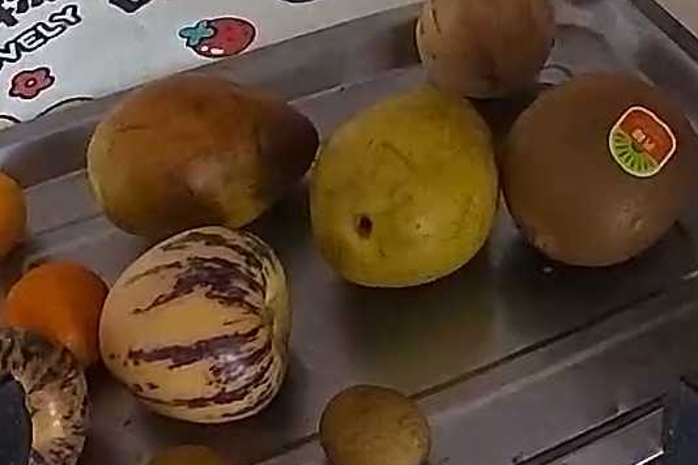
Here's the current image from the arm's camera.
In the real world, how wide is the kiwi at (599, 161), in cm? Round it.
~6 cm
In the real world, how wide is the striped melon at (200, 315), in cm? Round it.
~5 cm
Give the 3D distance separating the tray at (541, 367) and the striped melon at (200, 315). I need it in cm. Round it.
~10 cm
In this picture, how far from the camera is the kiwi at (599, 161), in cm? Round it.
~27 cm
